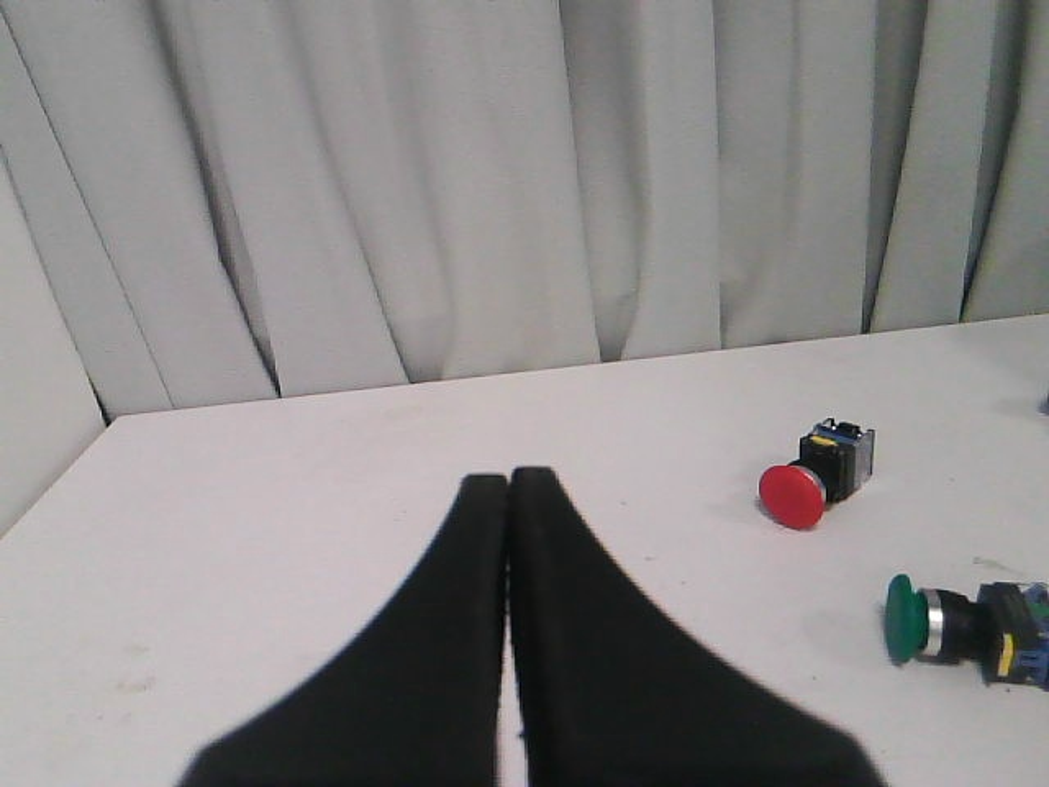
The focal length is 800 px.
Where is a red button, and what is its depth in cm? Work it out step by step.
Pixel: (792, 491)
Edge pixels: (761, 497), (825, 497)
Apparent span = 825 - 761 = 64 px
True span ~ 3.8 cm
Distance = focal length * true span / apparent span = 800 * 3.8 / 64 = 47.5 cm
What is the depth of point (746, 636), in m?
0.414
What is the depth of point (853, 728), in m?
0.359
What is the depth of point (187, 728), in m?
0.395
